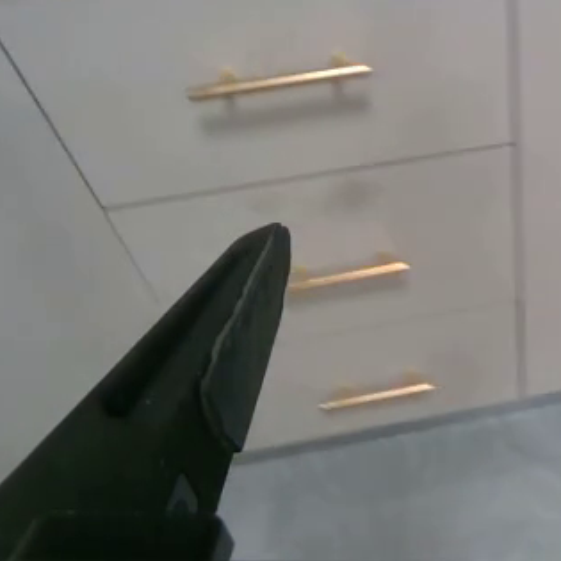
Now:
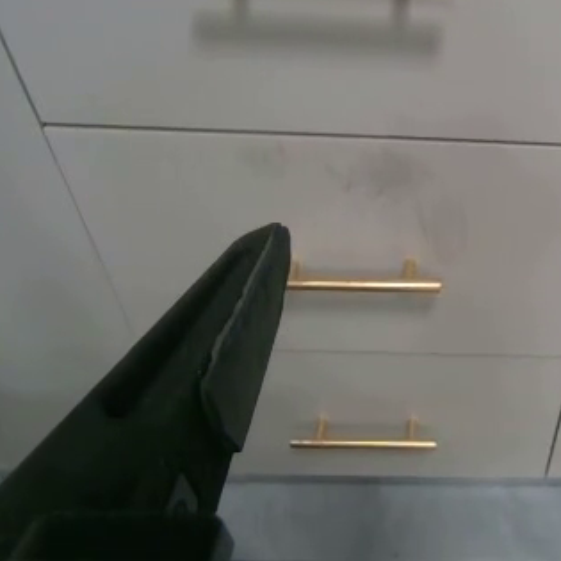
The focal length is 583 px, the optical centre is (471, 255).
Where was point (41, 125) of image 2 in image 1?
[103, 209]
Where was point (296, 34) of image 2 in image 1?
[271, 118]
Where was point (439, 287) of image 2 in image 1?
[405, 267]
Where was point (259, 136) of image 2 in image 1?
[257, 188]
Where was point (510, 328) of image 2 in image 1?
[464, 287]
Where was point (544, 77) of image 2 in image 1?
[442, 111]
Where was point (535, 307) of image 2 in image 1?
[478, 267]
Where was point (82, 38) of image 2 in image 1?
[129, 150]
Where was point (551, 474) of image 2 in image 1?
[527, 394]
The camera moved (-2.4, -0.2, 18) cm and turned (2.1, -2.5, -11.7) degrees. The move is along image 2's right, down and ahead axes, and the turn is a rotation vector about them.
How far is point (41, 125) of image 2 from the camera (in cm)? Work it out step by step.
Match in image 1: (103, 209)
Lens distortion: too large to triangulate
Estimated depth ~ 37.6 cm
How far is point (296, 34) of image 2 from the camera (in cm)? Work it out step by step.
Match in image 1: (271, 118)
Lens distortion: small
With the camera's turn undone = (271, 118) rotated by (-2.1, 2.5, 11.7) degrees = (329, 108)
Parallax in y = 108 - 34 = 74 px
Pixels from centre = 108 - 255 = -147 px
Depth = (focal length * move down - pixels from centre * move ahead) / parallax = (583 * (-0.2) - (-147) * 18) / 74 = (-116.6 - (-2646)) / 74 = 2529.4 / 74 = 34.2 cm
